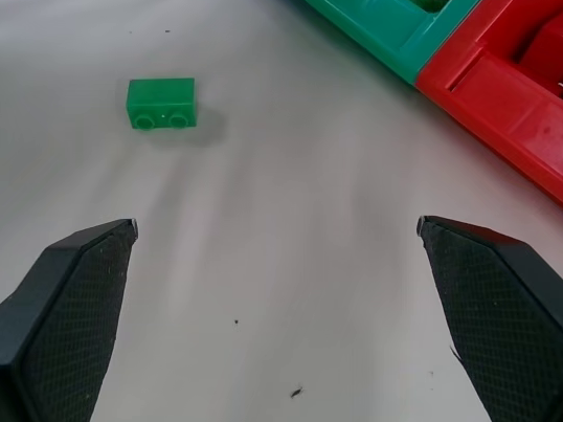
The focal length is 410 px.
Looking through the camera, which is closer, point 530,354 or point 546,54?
point 530,354

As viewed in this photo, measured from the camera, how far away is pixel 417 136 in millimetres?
209

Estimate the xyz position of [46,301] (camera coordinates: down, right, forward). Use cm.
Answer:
(1.4, -3.6, 6.1)

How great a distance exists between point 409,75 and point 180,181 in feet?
0.389

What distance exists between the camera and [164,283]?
0.162 metres

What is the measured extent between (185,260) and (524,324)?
0.127 metres

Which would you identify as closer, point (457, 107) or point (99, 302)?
point (99, 302)

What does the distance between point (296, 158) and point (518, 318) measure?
0.465 ft

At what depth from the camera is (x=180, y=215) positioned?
0.588 feet

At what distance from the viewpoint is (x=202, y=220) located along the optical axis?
0.179 m

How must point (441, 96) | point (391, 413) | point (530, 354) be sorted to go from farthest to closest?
point (441, 96), point (391, 413), point (530, 354)

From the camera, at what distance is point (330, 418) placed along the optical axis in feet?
0.449

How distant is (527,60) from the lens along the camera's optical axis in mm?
195

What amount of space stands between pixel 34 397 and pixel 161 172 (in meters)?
0.142

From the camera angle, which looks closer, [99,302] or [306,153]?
[99,302]

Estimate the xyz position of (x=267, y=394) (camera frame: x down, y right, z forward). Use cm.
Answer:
(6.2, -0.5, 14.1)

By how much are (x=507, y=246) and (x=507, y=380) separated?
0.023 m

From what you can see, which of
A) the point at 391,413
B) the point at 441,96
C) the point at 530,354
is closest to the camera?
the point at 530,354

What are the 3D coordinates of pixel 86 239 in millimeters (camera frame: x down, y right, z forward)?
(5, -37, 77)

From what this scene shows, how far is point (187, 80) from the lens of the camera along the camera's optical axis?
0.195 meters

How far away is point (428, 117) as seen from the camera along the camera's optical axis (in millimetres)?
215

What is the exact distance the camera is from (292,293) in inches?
6.41

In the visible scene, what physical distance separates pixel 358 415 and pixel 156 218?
0.109 m
